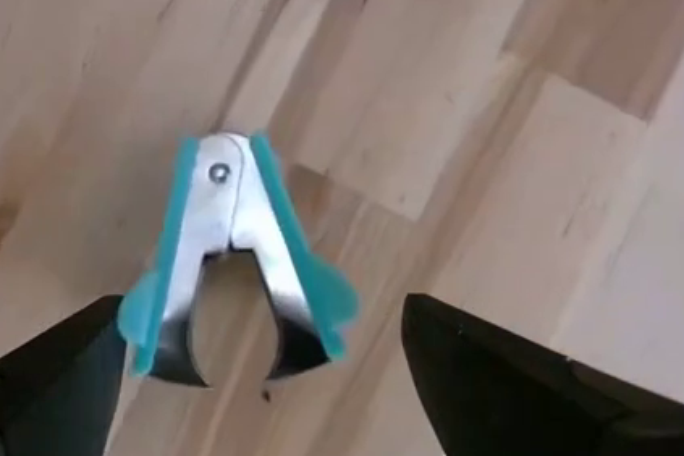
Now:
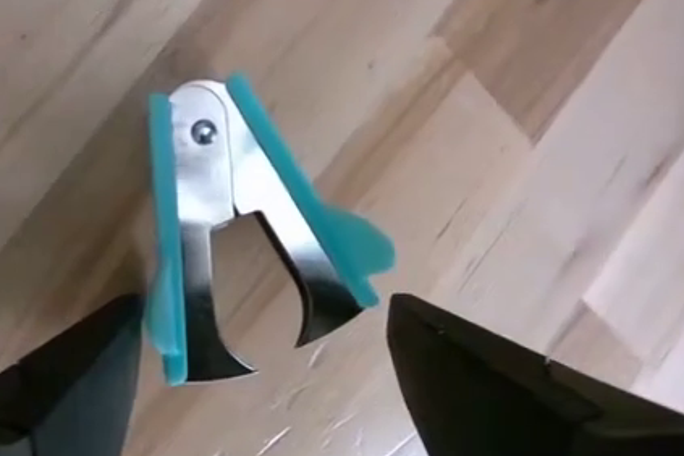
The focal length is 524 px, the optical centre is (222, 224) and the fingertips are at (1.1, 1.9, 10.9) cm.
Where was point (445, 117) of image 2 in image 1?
[537, 122]
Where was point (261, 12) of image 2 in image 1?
[336, 85]
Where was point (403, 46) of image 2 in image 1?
[476, 71]
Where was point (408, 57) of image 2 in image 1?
[484, 79]
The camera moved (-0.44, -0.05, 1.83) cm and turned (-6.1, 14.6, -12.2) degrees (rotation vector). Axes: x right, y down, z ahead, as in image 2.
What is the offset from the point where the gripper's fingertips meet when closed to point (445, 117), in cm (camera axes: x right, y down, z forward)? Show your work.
Same point in image 1: (537, 122)
Lens distortion: small
With the camera's turn undone = (537, 122) rotated by (6.1, -14.6, 12.2) degrees = (399, 128)
Disparity in x = 399 − 445 = -46 px
Pixels from centre = 399 − 222 = 177 px
Depth = (focal length × move right − pixels from centre × move ahead) ÷ disparity = (524 × (-0.44) − 177 × 1.83) ÷ (-46) = (-230.56 − 323.91) ÷ (-46) = -554.47 ÷ (-46) = 12.1 cm
Right of the camera = (x − centre x) × depth ÷ focal length = (445 − 222) × 12.1 ÷ 524 = 5.1 cm
Down from the camera = (y − centre y) × depth ÷ focal length = (117 − 224) × 12.1 ÷ 524 = -2.5 cm
Offset = (right, down, depth) − fingertips = (5.1, -2.5, 12.1) − (1.1, 1.9, 10.9) = (4.0, -4.4, 1.2) cm
Between the fingers? no
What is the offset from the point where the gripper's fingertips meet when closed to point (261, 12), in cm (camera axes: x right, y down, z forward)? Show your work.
Same point in image 1: (336, 85)
Lens distortion: small
With the camera's turn undone = (336, 85) rotated by (6.1, -14.6, 12.2) degrees = (236, 42)
Disparity in y = 42 − 12 = 30 px
Pixels from centre = 42 − 224 = -182 px
Depth = (focal length × move down − pixels from centre × move ahead) ÷ disparity = (524 × (-0.05) − (-182) × 1.83) ÷ 30 = (-26.2 − (-333.06)) ÷ 30 = 306.86 ÷ 30 = 10.2 cm
Right of the camera = (x − centre x) × depth ÷ focal length = (261 − 222) × 10.2 ÷ 524 = 0.8 cm
Down from the camera = (y − centre y) × depth ÷ focal length = (12 − 224) × 10.2 ÷ 524 = -4.1 cm
Offset = (right, down, depth) − fingertips = (0.8, -4.1, 10.2) − (1.1, 1.9, 10.9) = (-0.3, -6.0, -0.7) cm
Between the fingers? no
